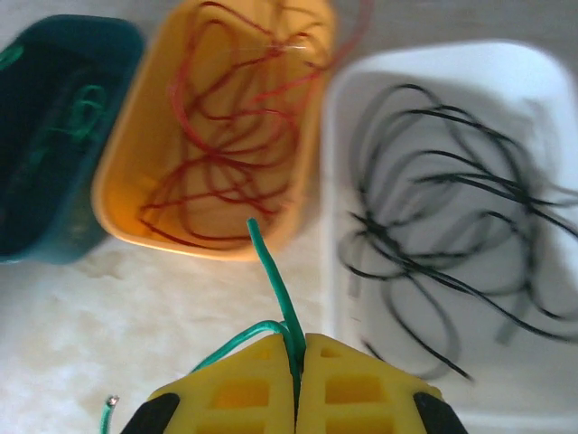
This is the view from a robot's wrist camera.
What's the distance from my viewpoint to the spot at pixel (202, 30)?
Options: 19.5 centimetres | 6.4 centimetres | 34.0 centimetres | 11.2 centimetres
34.0 centimetres
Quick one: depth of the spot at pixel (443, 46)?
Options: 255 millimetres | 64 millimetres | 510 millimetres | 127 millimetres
255 millimetres
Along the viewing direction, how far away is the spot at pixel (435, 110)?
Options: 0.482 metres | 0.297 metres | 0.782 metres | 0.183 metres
0.297 metres
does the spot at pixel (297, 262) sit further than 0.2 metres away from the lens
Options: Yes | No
Yes
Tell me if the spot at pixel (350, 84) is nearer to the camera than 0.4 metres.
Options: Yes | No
Yes
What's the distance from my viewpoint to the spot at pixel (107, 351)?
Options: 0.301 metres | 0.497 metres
0.301 metres
